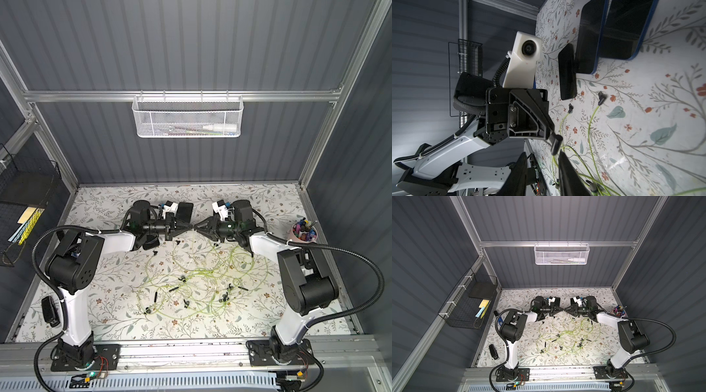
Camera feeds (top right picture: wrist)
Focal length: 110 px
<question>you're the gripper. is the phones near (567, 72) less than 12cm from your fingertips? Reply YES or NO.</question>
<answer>NO</answer>
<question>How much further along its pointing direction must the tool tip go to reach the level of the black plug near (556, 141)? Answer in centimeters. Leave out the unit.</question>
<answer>0.6</answer>
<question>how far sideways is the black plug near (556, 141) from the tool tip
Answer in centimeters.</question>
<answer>1.0 right</answer>
